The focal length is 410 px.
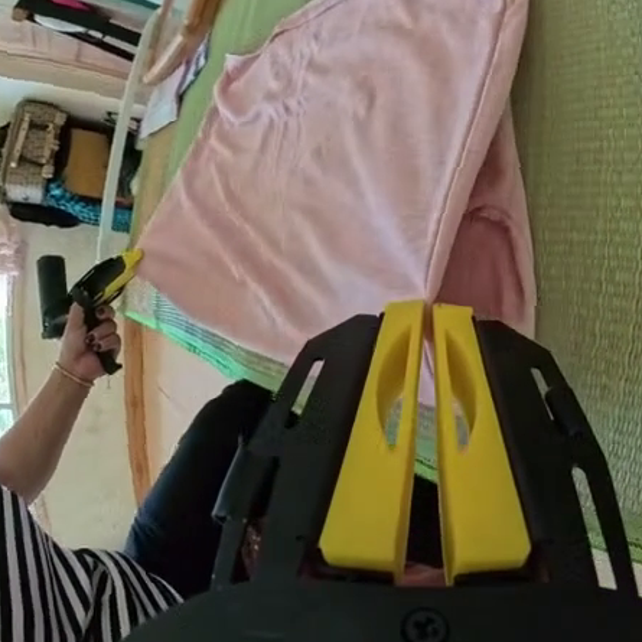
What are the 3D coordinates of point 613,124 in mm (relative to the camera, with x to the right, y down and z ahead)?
(168, -121, 180)

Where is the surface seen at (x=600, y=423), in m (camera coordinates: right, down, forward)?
(0.155, 0.060, 0.186)

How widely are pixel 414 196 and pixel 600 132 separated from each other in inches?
5.64

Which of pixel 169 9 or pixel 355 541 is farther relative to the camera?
pixel 169 9

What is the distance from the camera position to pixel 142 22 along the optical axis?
109.5cm

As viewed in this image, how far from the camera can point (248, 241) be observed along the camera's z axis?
1.616 feet

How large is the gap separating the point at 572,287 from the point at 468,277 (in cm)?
6.8

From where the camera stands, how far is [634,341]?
17.3cm

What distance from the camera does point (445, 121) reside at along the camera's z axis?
10.71 inches

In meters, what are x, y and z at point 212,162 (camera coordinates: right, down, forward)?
(-0.176, -0.242, 0.604)

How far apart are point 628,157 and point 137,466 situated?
381.8 cm

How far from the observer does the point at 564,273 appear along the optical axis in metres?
0.209

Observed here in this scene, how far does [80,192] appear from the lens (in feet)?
7.092

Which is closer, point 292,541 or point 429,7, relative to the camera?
point 292,541

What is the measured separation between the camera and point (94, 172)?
2174 mm

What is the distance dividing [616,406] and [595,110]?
18.3 centimetres

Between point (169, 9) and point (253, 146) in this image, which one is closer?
point (253, 146)

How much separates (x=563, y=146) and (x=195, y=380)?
218.5 cm

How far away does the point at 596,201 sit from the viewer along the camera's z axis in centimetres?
19.2

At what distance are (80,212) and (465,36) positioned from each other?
8.885 ft

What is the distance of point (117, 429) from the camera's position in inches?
126.30

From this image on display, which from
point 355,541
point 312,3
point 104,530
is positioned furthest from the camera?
point 104,530

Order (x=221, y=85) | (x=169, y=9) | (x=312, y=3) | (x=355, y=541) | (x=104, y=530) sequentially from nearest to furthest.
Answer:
(x=355, y=541), (x=312, y=3), (x=221, y=85), (x=169, y=9), (x=104, y=530)
